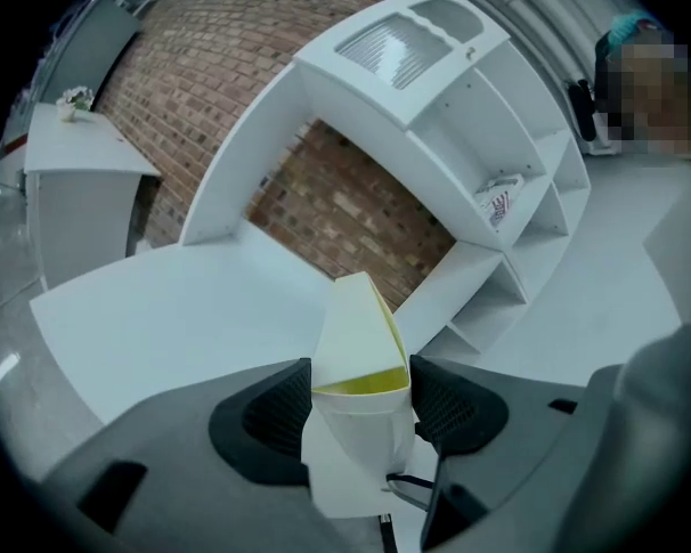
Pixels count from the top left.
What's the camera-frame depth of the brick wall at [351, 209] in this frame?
Close to 60.9 centimeters.
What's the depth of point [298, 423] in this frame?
Close to 7.2 centimeters.
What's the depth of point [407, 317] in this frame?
Close to 58.5 centimeters.
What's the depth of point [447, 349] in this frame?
Close to 61.8 centimeters.
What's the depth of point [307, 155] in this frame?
Close to 54.0 centimeters.
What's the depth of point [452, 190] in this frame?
Close to 33.9 centimeters.
